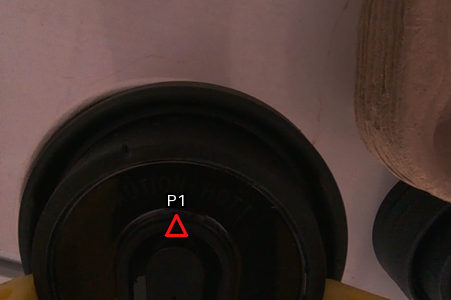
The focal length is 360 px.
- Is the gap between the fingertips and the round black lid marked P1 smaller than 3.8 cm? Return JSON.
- {"estimate": true}
